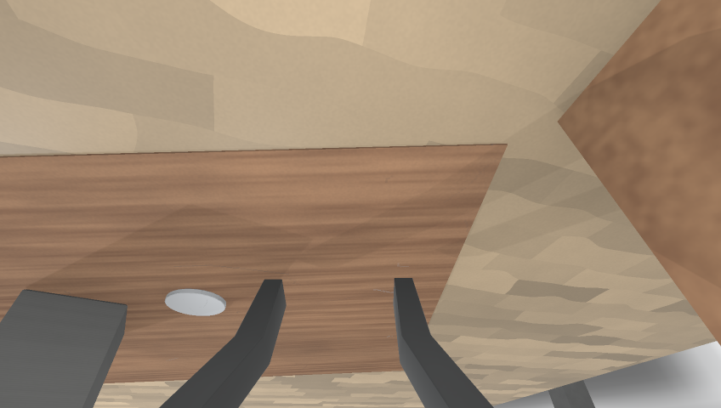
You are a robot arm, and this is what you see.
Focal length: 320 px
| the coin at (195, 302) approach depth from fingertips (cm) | 1.0 |
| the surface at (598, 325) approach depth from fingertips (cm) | 4.3 |
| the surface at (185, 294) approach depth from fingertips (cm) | 0.8 |
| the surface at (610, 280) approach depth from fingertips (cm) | 2.0 |
